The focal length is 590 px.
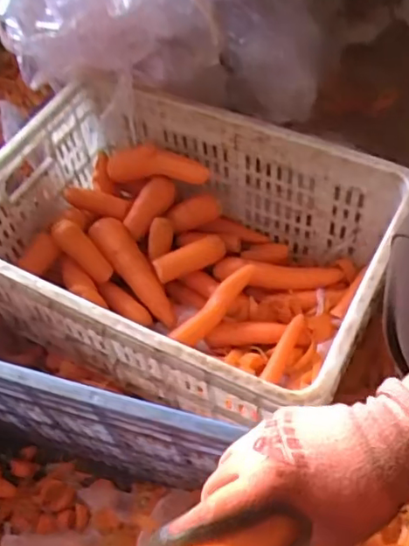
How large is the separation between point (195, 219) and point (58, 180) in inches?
8.78

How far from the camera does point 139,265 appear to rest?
917mm

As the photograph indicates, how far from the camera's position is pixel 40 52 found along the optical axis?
33.07 inches

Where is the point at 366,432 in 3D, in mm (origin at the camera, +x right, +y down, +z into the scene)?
(89, 88, 318)

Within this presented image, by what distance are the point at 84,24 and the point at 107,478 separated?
23.71 inches

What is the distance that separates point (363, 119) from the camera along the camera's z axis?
4.151 feet

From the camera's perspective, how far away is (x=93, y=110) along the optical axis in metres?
0.96

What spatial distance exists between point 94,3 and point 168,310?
0.43 meters

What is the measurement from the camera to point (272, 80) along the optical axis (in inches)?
44.33

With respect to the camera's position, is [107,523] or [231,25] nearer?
[107,523]

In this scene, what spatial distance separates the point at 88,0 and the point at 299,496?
67.6 centimetres

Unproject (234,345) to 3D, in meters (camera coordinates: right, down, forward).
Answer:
(0.046, 0.109, 0.883)

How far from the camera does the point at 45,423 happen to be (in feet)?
2.29

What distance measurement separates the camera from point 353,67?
51.19 inches

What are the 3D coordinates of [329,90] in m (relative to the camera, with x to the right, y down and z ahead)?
(0.256, -0.373, 1.220)

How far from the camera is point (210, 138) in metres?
0.89

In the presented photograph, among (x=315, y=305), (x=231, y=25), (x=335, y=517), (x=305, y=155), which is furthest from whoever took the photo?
(x=231, y=25)

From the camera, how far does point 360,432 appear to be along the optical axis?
31.9cm

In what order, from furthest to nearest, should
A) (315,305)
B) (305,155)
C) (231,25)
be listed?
(231,25)
(315,305)
(305,155)

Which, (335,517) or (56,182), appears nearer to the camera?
(335,517)

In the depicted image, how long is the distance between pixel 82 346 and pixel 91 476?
0.18 meters

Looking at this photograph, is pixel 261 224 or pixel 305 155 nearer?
pixel 305 155

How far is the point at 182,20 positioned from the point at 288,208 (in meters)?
0.32
